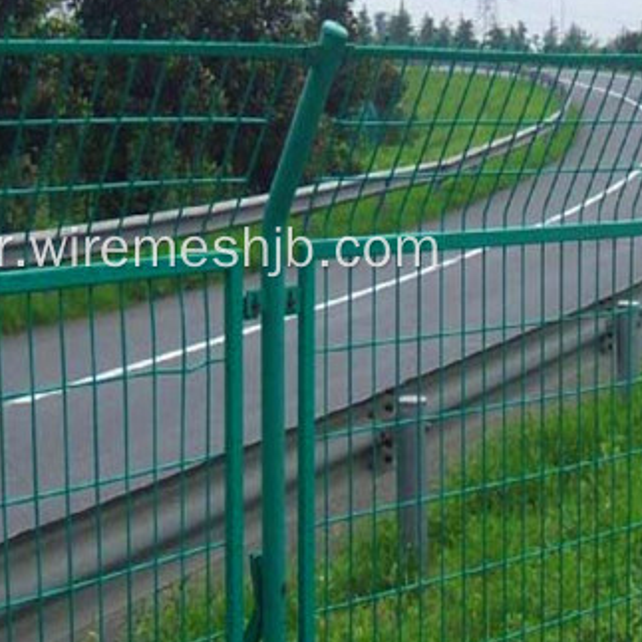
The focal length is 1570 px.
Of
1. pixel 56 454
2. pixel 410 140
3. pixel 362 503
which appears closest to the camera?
pixel 410 140

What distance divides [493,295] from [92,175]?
3138 millimetres

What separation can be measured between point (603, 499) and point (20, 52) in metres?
2.33

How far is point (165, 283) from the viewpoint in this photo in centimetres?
334

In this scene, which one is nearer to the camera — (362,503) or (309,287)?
(309,287)

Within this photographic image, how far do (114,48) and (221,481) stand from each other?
1.17 m

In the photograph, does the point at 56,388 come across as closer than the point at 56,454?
Yes

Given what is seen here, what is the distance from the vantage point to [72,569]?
3.02 m

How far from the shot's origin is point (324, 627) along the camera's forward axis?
12.2ft

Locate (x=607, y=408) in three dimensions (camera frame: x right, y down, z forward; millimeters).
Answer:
(765, 233, 4288)

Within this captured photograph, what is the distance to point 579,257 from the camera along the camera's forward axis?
420cm

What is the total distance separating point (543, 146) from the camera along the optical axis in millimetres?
4273

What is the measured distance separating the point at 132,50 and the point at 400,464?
52.2 inches

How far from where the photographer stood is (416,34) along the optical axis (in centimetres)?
424

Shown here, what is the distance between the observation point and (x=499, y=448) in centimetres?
399

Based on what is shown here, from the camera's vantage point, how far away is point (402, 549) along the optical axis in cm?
374

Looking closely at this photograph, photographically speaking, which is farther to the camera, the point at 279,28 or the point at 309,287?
the point at 279,28

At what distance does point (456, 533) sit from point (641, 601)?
26.1 inches

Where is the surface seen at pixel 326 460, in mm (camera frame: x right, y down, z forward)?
(13, 320, 3645)

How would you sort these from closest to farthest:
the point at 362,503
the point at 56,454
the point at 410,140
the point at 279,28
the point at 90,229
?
the point at 90,229 → the point at 410,140 → the point at 362,503 → the point at 56,454 → the point at 279,28

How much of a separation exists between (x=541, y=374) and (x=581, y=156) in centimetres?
57

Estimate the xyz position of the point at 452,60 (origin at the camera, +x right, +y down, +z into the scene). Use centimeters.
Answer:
(30, -59, 359)

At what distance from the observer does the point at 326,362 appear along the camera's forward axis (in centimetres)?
359
